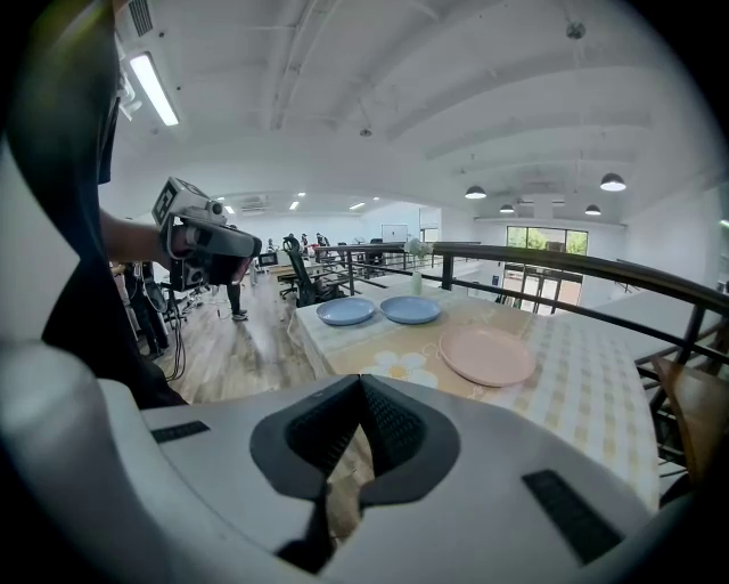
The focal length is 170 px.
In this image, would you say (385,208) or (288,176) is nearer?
(288,176)

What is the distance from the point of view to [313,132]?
2469mm

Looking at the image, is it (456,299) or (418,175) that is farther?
(418,175)

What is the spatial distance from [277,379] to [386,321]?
49.78 inches

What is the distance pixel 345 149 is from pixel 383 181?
1198mm

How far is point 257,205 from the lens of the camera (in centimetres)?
449.3

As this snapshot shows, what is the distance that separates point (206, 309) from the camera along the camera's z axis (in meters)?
2.96

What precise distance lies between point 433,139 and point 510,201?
3373 mm

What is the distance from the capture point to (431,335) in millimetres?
521

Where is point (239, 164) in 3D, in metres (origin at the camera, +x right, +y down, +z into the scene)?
(-2.184, -2.233, 2.252)

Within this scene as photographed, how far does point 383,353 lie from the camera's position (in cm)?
45.9

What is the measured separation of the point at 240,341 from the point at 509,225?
7267 mm

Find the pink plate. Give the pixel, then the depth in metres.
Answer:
(486, 356), 0.376 metres

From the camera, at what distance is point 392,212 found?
5.53 meters

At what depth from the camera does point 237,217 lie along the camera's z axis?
4466 mm

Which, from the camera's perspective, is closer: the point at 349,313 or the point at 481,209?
the point at 349,313

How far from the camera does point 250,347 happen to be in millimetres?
1777

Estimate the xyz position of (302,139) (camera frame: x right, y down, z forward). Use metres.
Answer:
(-1.117, -2.791, 2.478)
